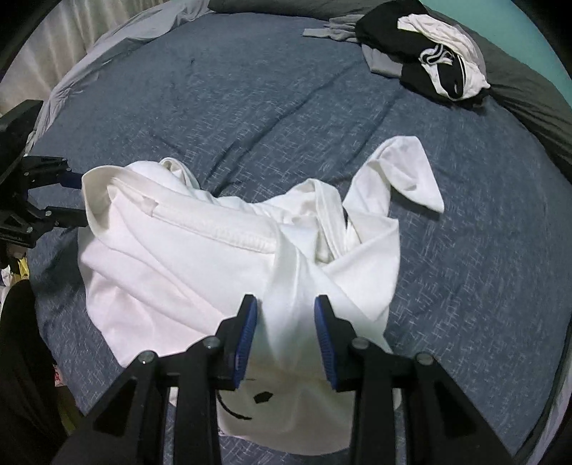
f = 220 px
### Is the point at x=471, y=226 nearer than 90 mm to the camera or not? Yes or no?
No.

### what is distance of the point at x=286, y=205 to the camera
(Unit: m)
0.203 m.

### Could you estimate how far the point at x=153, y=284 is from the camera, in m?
0.132 m.

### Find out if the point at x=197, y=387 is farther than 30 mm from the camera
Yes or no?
Yes.

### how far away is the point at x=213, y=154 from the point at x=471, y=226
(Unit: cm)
33.6 cm.

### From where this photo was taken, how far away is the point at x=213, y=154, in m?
0.247 m.

